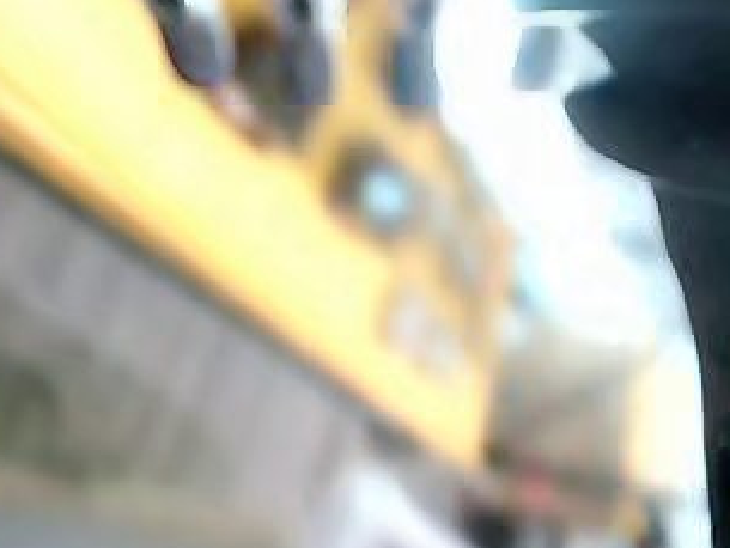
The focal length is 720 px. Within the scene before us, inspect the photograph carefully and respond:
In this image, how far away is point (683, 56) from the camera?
64 mm

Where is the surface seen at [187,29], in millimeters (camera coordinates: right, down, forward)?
(-33, -46, 134)

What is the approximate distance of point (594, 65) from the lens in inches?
3.00

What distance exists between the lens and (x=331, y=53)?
0.466 feet

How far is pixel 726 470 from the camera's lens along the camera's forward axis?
0.322 ft

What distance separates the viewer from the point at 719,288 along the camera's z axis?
0.262ft

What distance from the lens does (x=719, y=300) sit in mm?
81

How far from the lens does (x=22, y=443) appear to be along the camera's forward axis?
69.1 centimetres

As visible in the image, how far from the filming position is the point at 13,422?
686 mm

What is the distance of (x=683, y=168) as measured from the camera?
0.224 ft
